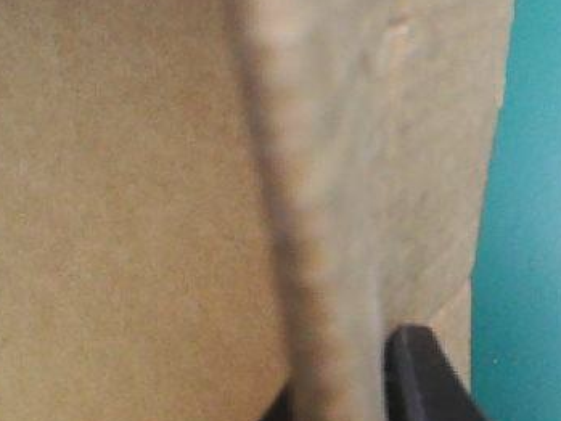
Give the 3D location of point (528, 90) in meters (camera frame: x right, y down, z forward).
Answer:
(0.104, -0.050, 0.325)

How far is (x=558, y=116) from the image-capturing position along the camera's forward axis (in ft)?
1.039

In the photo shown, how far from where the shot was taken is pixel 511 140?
0.322m

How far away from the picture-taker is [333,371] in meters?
0.102

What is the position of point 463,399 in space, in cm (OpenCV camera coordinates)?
(2.2, 2.3, 9.5)

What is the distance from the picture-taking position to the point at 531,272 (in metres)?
0.305

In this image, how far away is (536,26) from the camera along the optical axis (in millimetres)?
331

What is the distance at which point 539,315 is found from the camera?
0.982 feet

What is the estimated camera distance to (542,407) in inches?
11.43

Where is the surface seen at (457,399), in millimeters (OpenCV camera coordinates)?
(21, 23, 94)

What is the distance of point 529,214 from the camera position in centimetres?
31.1

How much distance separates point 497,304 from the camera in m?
0.306
